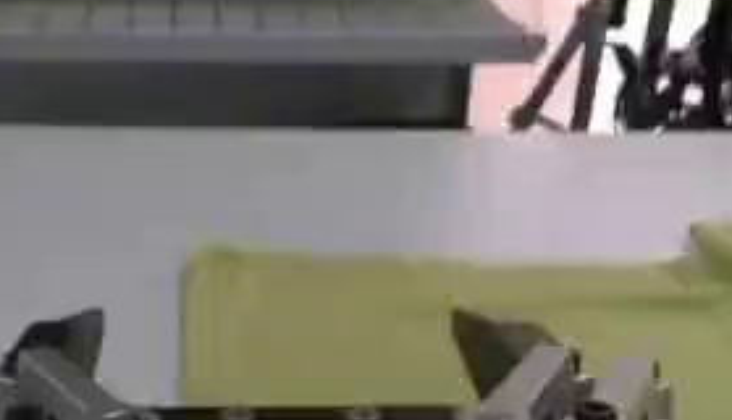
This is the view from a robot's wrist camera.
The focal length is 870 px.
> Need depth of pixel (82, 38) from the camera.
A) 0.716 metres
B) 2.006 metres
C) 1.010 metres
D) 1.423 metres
C)
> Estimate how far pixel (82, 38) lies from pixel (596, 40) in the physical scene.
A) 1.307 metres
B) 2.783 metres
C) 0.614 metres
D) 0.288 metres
C)
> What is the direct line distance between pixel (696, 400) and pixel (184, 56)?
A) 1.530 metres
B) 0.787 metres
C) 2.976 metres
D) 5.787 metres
B)
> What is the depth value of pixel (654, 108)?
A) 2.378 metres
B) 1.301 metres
B)
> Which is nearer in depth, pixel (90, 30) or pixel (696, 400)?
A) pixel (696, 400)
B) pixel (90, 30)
A)
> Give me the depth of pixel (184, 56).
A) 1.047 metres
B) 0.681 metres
A)
